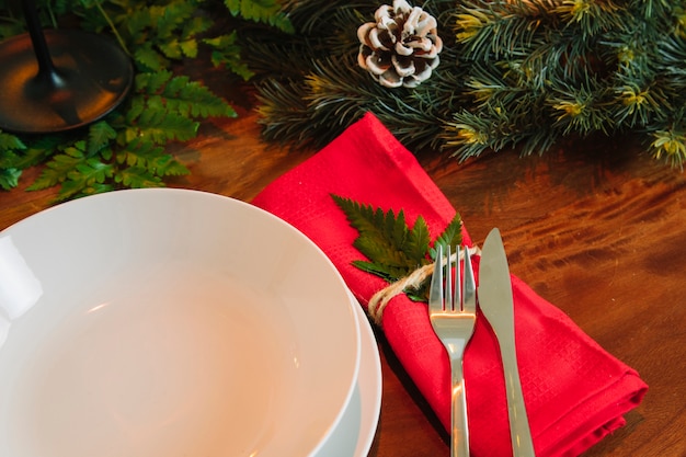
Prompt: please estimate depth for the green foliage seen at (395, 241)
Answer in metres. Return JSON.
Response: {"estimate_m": 0.63}

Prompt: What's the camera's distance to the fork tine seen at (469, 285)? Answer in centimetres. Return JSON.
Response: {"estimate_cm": 60}

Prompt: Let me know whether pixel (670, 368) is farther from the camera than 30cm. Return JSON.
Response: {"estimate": true}

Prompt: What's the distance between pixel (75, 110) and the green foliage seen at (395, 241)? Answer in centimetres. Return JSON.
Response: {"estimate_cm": 23}

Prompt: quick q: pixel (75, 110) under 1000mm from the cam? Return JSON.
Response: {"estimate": true}

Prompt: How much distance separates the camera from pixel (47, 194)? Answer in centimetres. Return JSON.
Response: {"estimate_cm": 67}

